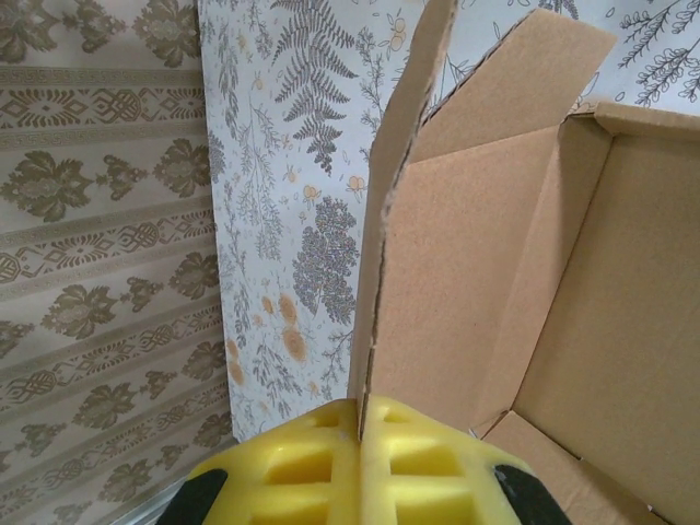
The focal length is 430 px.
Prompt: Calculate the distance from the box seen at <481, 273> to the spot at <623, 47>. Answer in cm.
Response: 12.3 centimeters

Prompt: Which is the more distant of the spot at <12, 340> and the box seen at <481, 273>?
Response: The spot at <12, 340>

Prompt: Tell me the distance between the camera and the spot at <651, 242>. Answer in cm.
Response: 20.1 centimeters

